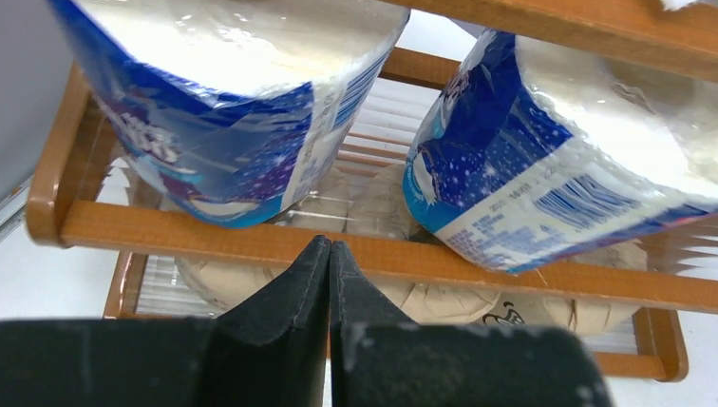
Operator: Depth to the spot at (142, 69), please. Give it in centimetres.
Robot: 9.7
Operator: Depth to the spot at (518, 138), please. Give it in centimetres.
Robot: 14.2
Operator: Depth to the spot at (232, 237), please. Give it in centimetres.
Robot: 19.5
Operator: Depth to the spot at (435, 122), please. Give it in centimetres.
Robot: 19.2
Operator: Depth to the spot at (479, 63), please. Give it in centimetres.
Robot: 15.3
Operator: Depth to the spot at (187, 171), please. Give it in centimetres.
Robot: 14.0
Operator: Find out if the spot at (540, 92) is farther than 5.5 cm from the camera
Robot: Yes
